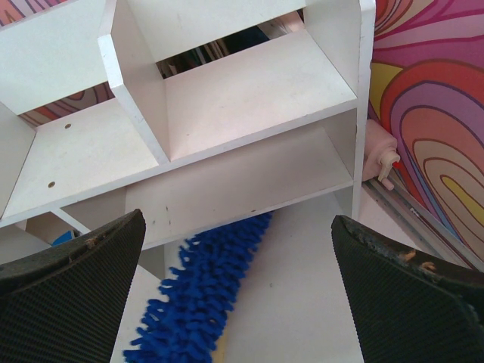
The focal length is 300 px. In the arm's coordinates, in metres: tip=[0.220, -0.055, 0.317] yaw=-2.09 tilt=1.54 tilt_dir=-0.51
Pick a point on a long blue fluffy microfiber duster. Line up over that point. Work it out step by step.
Long blue fluffy microfiber duster: at (184, 329)
Spot straight below the gripper: (304, 340)
Offset right in the image ≈ -0.116 m
Offset up in the image ≈ -0.005 m, ignoring height (the point only appears above the landing spot because of the viewpoint)
Image right, in the arm's axes = (cos(yaw), sin(yaw)) = (cos(-2.09), sin(-2.09)) = (-0.496, -0.868)
Image up, in the arm's axes = (-sin(yaw), cos(yaw)) = (0.868, -0.496)
Move = offset right × image right + offset up × image up = -0.116 × (-0.496, -0.868) + (-0.005) × (0.868, -0.496) = (0.053, 0.103) m
Goal = tip + move = (0.220, -0.055) + (0.053, 0.103) = (0.273, 0.048) m
Length of the move = √(0.053² + 0.103²) = 0.116 m
Lined up before moving (within 0.02 m)? 0.116 ≥ 0.02, so no
